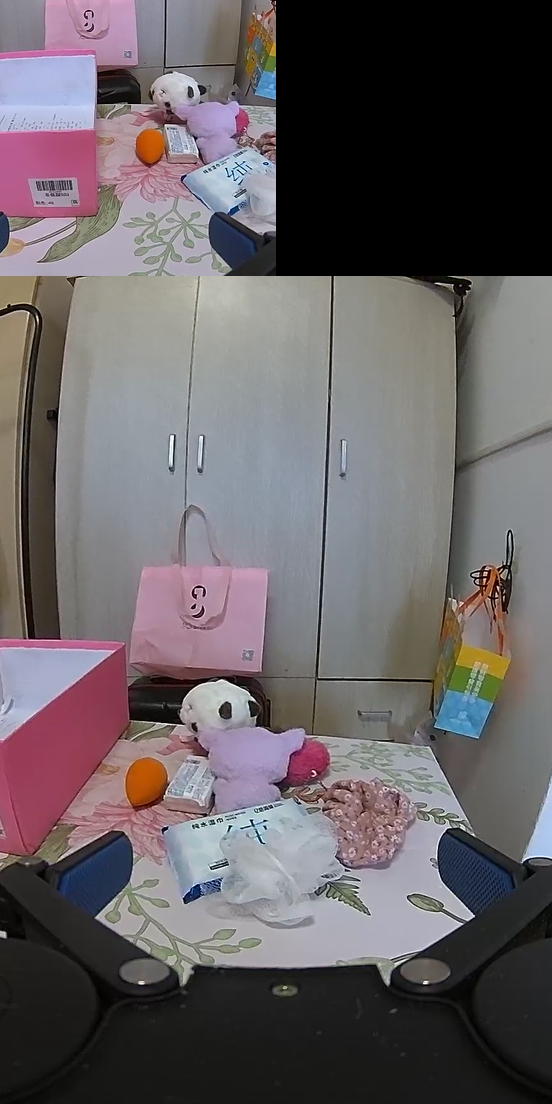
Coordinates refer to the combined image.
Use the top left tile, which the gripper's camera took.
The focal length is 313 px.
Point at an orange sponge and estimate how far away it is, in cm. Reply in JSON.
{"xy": [149, 145], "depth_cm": 40.9}
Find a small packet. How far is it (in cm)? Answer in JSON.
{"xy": [181, 144], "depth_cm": 42.1}
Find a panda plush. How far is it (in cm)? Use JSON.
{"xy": [175, 90], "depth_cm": 45.8}
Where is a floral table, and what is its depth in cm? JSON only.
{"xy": [144, 239], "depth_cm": 30.5}
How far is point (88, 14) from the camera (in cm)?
100.1
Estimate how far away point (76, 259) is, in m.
0.284
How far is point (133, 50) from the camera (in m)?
1.017
